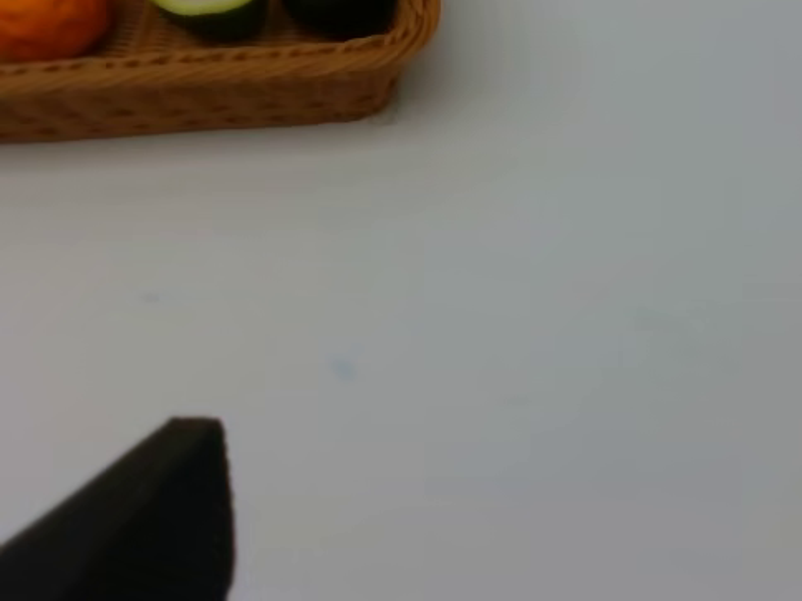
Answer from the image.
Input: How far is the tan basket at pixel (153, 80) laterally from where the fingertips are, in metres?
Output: 0.18 metres left.
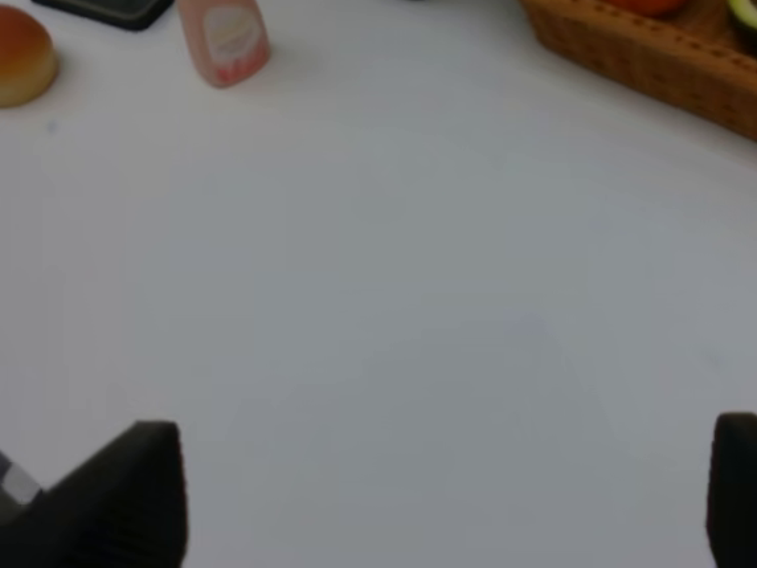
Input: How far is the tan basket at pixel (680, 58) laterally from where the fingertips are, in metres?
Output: 0.14 metres right.
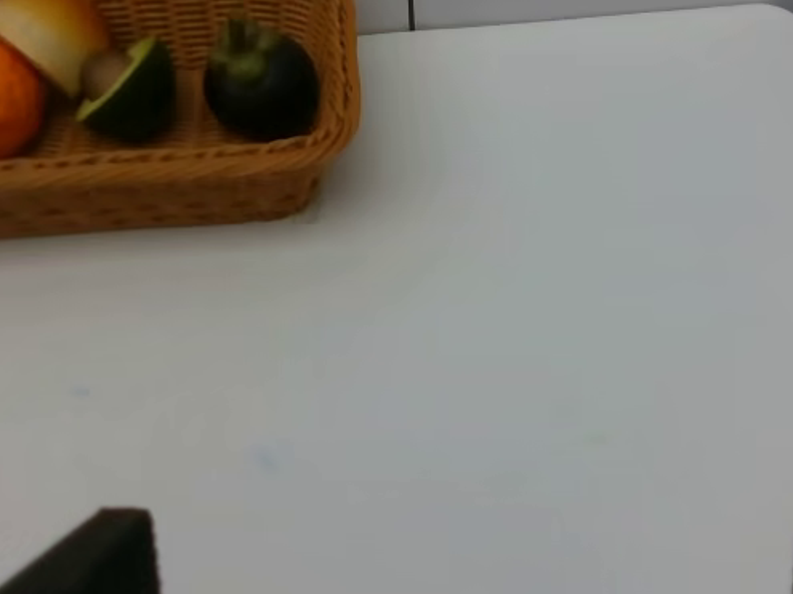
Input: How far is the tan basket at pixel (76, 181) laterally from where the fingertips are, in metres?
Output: 0.18 metres left.
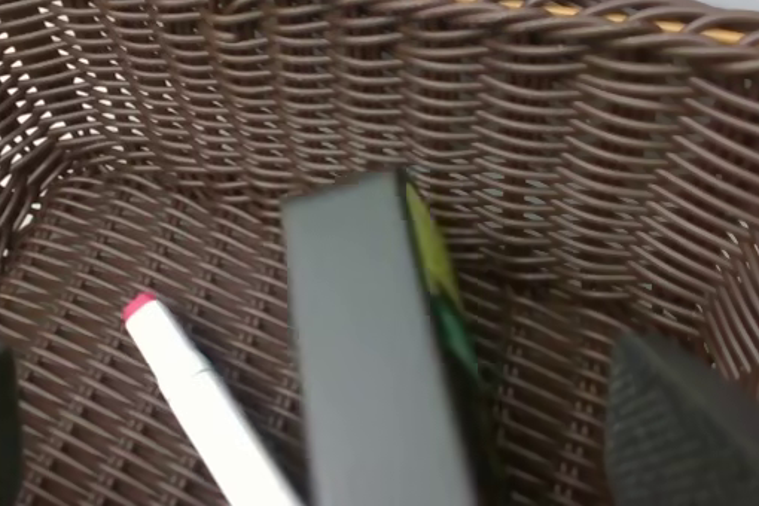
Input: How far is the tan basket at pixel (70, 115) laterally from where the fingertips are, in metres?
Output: 0.08 metres left.
